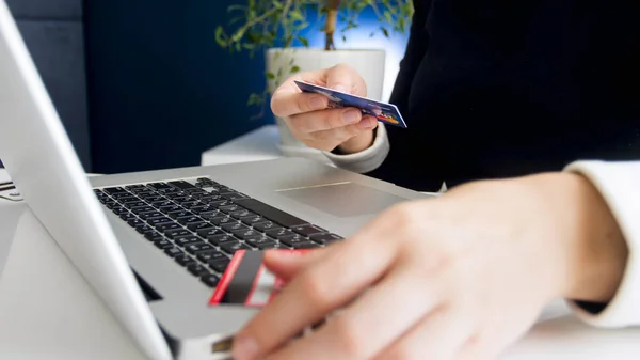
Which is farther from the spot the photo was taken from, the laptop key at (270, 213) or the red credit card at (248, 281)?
The laptop key
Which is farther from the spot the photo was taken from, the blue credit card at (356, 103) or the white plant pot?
The white plant pot
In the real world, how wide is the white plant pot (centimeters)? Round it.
17 cm
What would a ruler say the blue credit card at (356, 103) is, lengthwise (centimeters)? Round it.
9 cm
